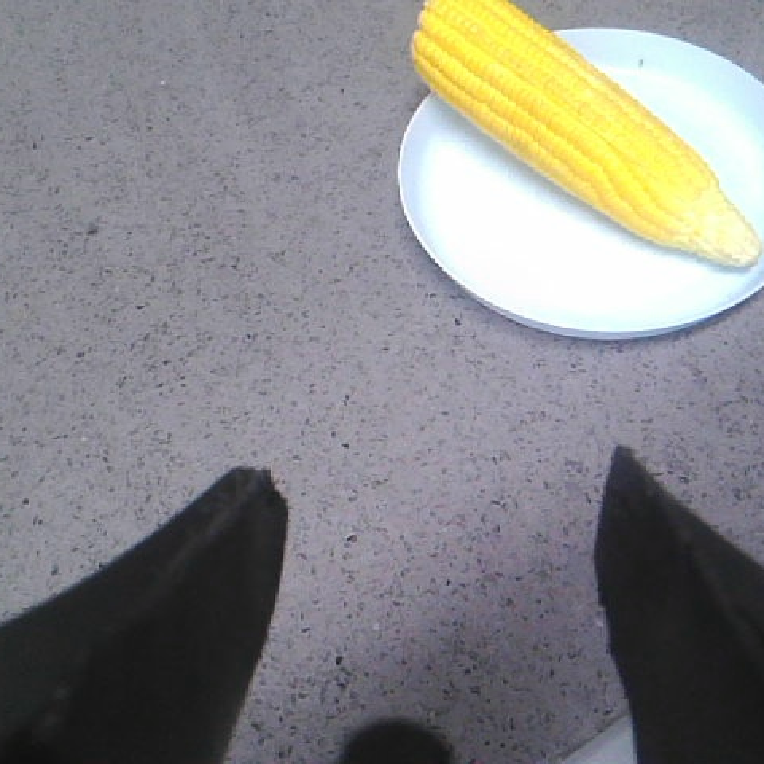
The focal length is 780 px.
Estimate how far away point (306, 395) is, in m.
0.320
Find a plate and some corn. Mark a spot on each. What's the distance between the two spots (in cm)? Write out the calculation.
Plate: at (546, 261), depth ≈ 34.4 cm
Corn: at (483, 54), depth ≈ 33.8 cm
Difference in the image plane ≈ 9.3 cm
Depth difference = 34.4 − 33.8 = 0.6 cm
Total distance = √(difference in the image plane² + depth difference²) = √(9.3² + 0.6²) = 9.3 cm
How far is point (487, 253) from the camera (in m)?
0.346
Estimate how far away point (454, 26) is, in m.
0.342
